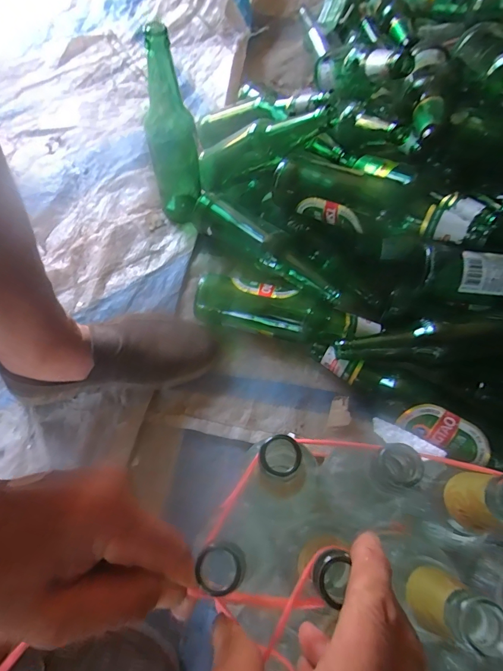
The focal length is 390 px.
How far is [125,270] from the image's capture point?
1.955ft

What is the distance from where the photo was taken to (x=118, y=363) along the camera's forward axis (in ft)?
1.525

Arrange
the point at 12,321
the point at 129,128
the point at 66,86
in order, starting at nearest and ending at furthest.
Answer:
the point at 12,321 < the point at 129,128 < the point at 66,86

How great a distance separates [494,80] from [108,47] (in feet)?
2.644

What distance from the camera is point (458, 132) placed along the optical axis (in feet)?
1.679

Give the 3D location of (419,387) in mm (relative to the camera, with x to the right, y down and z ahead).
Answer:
(195, 60, 451)

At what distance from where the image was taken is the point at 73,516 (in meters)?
0.182

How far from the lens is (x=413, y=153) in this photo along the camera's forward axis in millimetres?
550

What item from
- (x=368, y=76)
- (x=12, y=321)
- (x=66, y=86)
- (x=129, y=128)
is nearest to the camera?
(x=12, y=321)

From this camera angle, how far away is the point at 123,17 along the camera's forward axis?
916 millimetres

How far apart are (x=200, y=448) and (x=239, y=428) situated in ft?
0.192

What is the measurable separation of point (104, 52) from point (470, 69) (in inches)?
29.90

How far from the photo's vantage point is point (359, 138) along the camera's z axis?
0.560 metres

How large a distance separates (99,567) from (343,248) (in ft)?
1.569

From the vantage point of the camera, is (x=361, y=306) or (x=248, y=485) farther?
(x=361, y=306)

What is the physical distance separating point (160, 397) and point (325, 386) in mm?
217

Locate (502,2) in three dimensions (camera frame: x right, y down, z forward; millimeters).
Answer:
(342, -453, 528)

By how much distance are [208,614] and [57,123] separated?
0.853 m

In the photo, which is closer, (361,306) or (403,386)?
(403,386)

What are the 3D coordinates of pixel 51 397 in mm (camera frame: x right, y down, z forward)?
(-251, 77, 486)

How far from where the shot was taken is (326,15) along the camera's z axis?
2.610 feet

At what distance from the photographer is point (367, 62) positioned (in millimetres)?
523

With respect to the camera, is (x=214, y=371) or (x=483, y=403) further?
(x=214, y=371)
